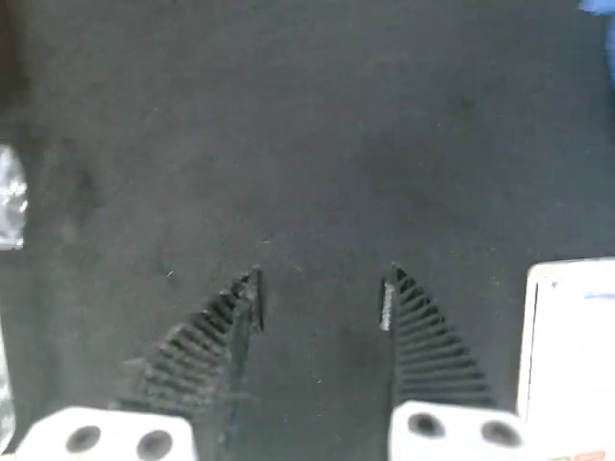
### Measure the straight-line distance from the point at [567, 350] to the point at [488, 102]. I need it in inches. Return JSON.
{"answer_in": 6.1}

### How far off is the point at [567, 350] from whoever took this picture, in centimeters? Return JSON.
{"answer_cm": 26.3}

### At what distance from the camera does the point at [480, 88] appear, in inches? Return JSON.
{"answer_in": 9.2}

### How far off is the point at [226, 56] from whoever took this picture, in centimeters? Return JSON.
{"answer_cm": 20.6}

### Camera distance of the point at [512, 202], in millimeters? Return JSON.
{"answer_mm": 245}

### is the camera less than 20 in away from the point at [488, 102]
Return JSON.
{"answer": true}

